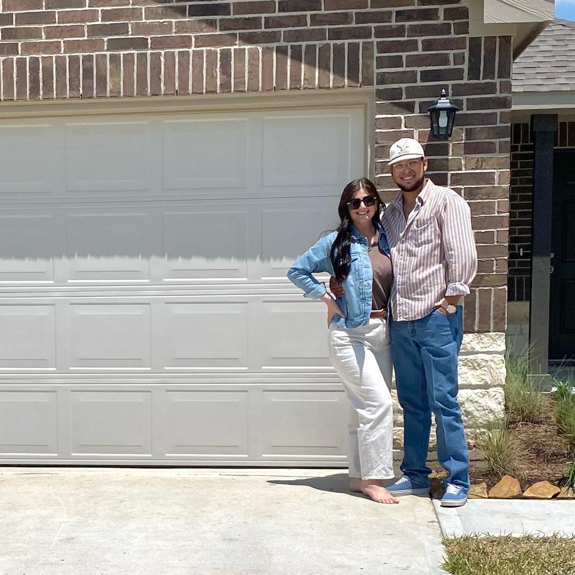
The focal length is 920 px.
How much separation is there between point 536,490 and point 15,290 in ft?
11.3

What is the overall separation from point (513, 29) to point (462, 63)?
1.18 feet

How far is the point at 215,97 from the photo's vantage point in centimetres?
563

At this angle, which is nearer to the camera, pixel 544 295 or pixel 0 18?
pixel 0 18

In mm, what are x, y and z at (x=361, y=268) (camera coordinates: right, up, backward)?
(404, 108, -5101)

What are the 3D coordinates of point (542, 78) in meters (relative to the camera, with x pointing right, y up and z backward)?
(2.43, 2.00, -8.79)

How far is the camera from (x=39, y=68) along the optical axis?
18.2ft

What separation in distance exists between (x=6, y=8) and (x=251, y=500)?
3.35 m

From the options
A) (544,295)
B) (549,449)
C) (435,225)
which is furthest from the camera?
(544,295)

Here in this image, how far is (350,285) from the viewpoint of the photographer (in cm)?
513

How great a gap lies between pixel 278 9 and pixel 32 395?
9.74ft

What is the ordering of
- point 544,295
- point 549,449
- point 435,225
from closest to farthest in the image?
point 435,225, point 549,449, point 544,295

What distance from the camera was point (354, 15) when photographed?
550 centimetres

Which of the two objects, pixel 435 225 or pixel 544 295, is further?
pixel 544 295

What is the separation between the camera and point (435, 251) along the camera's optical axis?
5126 mm

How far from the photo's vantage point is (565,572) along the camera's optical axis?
431 cm

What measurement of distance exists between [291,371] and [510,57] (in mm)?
2379

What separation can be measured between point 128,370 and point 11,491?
1031 mm

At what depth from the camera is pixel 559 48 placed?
9.87 m

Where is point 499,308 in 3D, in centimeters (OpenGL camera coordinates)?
(128, -12, -571)

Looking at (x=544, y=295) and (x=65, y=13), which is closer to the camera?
(x=65, y=13)

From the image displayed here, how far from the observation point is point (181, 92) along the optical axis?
5.58 meters

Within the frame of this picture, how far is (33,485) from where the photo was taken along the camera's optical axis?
5731 mm
